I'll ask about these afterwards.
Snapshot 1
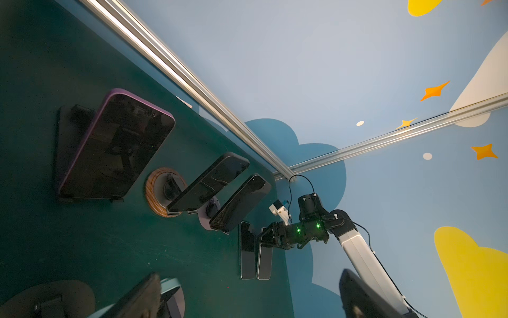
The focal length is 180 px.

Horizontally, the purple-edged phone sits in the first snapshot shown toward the left.
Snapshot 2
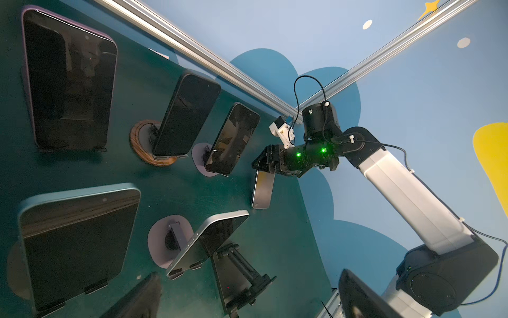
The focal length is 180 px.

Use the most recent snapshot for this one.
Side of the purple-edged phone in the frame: left.
